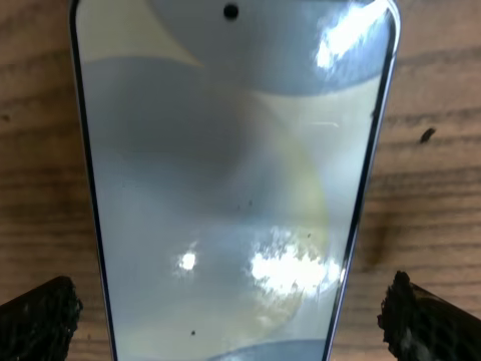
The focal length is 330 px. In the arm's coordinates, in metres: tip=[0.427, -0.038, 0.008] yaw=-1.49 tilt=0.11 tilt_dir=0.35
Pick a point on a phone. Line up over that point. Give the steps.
Phone: pixel (227, 181)
Spot straight below the gripper: (234, 287)
Error right in the image: about -0.001 m
Error up in the image: about 0.035 m
Image right, in the arm's axes = (cos(yaw), sin(yaw)) = (cos(-1.49), sin(-1.49)) = (0.081, -0.997)
Image up, in the arm's axes = (-sin(yaw), cos(yaw)) = (0.997, 0.081)
Move = error right * image right + error up * image up = -0.001 * (0.081, -0.997) + 0.035 * (0.997, 0.081) = (0.035, 0.004) m
Target = tip + move = (0.427, -0.038) + (0.035, 0.004) = (0.462, -0.034) m
Distance to move = sqrt(0.035^2 + 0.004^2) = 0.035 m
Lined up before moving (within 0.02 m)? 0.035 >= 0.02, so no
